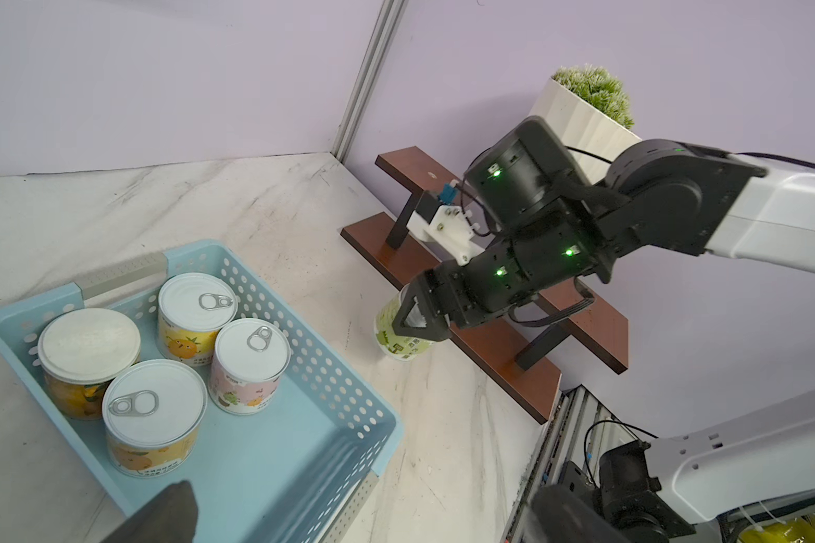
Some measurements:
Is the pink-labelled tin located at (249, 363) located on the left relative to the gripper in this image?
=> yep
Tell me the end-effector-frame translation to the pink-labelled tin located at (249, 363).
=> left 0.117 m / down 0.117 m / forward 0.225 m
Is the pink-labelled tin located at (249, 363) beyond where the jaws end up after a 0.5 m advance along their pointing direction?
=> nope
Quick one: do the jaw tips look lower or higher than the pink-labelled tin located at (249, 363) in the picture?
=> lower
